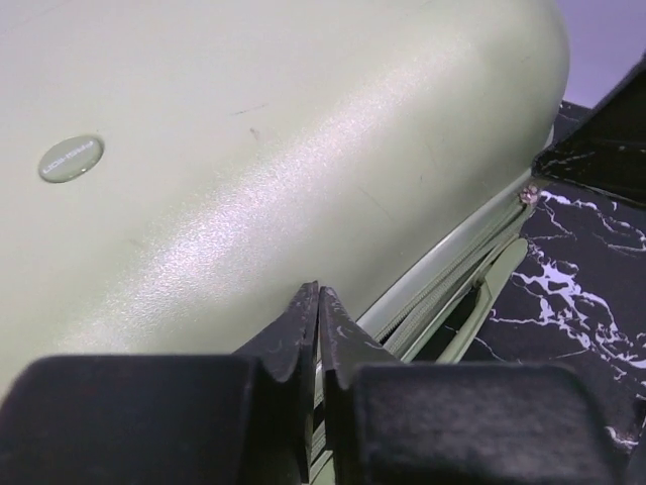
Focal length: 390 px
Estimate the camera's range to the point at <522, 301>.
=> About 33.8 cm
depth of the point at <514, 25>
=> About 20.2 cm
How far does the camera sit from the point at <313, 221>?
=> About 15.2 cm
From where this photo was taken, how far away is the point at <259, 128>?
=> About 16.8 cm
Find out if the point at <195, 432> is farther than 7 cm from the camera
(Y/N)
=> N
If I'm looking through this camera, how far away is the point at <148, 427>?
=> About 3.1 cm
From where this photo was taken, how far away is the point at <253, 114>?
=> About 17.2 cm
